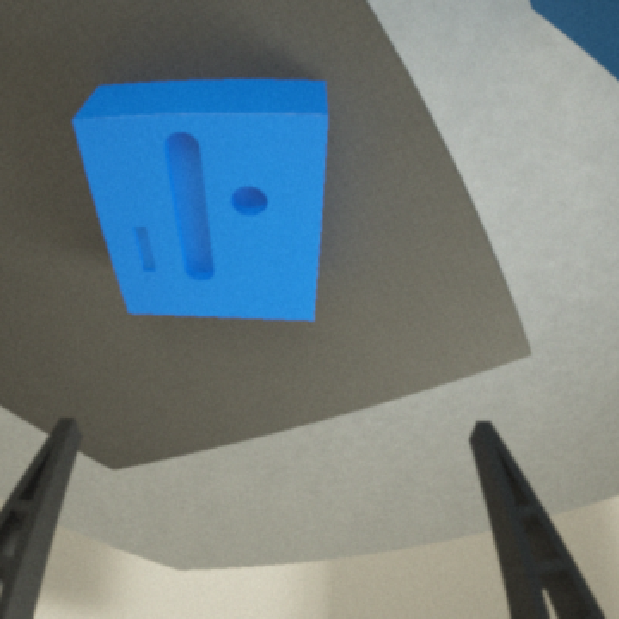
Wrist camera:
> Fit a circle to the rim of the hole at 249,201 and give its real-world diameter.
0.025 metres
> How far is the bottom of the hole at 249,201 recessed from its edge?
0.009 metres
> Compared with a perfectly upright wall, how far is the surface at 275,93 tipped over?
0°
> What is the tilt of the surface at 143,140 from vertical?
90°
